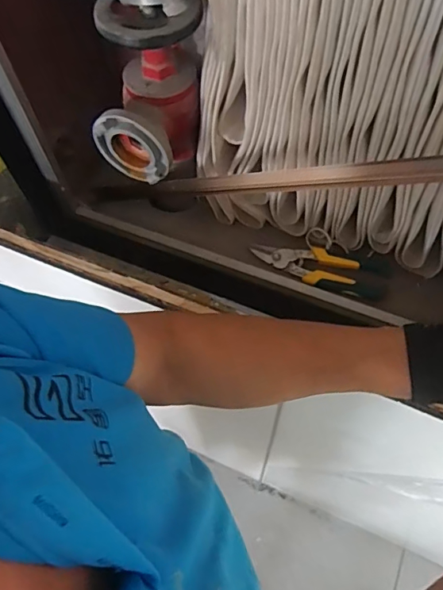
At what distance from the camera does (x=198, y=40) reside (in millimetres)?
610

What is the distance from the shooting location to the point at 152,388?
38.9 centimetres

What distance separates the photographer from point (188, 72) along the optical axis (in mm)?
608

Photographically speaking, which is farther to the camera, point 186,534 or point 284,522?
point 284,522

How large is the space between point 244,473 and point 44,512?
50.12 inches

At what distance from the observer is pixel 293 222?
27.97 inches

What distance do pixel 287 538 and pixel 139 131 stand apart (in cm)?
117.1

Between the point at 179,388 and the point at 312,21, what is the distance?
372 mm

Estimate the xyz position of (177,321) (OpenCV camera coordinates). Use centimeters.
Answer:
(-3.7, 2.2, 39.4)

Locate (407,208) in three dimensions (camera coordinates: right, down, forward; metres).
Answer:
(0.242, -0.113, 0.608)

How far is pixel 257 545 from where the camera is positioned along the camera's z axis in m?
1.312

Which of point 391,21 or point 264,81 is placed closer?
point 391,21

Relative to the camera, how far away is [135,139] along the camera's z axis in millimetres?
602

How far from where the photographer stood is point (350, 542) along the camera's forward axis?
122.1 cm

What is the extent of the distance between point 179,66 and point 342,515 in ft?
3.842

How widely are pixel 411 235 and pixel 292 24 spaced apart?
12.27 inches

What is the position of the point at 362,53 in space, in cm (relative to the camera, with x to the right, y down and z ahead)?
(13.9, -23.9, 46.2)

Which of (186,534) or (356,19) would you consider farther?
(356,19)

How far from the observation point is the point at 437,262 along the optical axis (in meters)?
0.664

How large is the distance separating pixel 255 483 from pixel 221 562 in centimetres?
109.8

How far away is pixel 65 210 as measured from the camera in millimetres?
746

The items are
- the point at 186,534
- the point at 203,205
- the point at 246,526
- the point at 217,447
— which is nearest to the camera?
the point at 186,534

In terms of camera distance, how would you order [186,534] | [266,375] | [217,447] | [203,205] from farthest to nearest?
1. [217,447]
2. [203,205]
3. [266,375]
4. [186,534]
